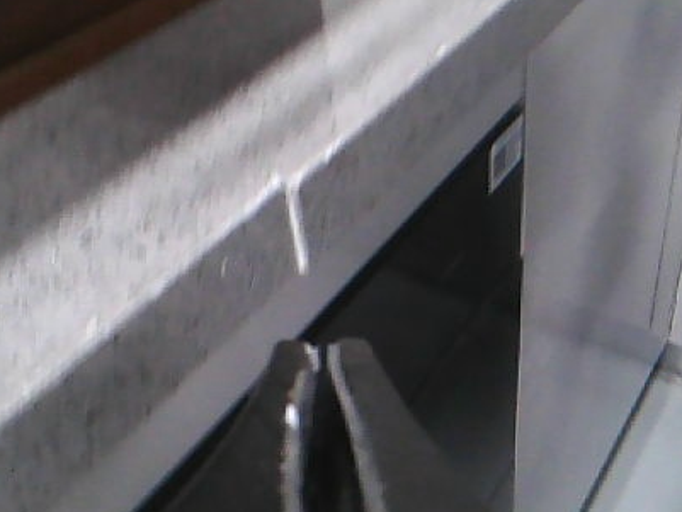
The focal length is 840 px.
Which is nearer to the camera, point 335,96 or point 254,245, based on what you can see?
point 254,245

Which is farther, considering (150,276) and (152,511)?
(152,511)

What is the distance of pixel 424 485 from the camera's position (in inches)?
3.06

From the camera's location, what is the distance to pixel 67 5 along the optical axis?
1.019ft

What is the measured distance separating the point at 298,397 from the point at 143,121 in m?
0.220

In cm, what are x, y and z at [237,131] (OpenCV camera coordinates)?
(-3.6, -4.3, 28.7)

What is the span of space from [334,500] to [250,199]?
172mm

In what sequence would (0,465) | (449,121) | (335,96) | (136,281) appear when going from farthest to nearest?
1. (449,121)
2. (335,96)
3. (136,281)
4. (0,465)

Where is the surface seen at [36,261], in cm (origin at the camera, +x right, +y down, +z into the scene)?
(-8.9, 0.1, 24.5)

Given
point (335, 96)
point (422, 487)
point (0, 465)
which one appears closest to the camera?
point (422, 487)

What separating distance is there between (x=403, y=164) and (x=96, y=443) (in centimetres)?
14.8

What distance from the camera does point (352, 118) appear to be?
0.941ft

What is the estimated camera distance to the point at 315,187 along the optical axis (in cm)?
27.4

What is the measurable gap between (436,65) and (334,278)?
90mm

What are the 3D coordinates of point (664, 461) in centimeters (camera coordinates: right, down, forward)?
(38.1, 24.0, 104.4)

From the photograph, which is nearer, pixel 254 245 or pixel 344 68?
pixel 254 245

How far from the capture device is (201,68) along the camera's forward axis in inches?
12.67

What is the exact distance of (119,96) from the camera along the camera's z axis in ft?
1.022

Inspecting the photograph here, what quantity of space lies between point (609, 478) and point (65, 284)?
0.925 m

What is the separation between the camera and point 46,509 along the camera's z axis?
0.227 metres

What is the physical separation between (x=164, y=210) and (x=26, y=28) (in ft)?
0.334

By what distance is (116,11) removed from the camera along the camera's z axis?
0.331 m

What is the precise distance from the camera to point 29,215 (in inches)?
10.29
